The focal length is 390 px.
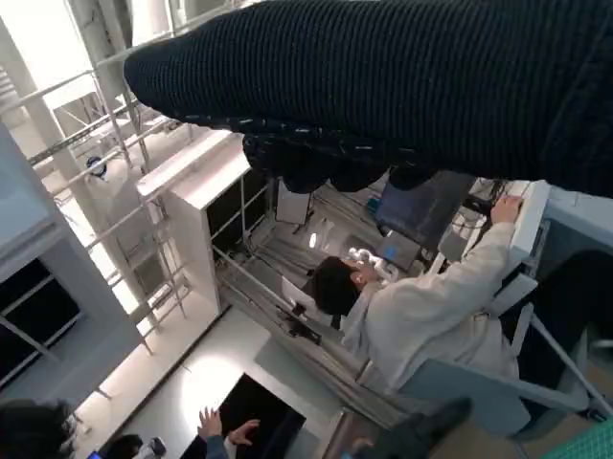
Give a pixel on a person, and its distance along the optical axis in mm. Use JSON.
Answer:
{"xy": [421, 316], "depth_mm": 1012}

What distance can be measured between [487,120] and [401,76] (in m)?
0.016

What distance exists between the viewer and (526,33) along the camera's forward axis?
2.25 inches

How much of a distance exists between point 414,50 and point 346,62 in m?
0.012

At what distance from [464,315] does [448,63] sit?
1.029m

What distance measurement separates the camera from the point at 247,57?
0.254ft

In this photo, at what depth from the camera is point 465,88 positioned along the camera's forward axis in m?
0.063

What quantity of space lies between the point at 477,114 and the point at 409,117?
0.037ft

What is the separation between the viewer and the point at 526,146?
2.45 inches

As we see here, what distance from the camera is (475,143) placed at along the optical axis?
2.60 inches

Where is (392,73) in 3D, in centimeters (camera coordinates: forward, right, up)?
(6.7, 1.5, 2.7)

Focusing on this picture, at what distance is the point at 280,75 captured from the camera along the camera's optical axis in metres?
0.075

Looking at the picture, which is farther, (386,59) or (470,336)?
(470,336)

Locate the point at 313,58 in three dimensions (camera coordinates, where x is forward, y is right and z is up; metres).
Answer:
(0.071, 0.002, 0.032)

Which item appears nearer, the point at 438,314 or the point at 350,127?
the point at 350,127

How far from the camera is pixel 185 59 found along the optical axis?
8.4cm

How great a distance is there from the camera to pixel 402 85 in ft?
0.219
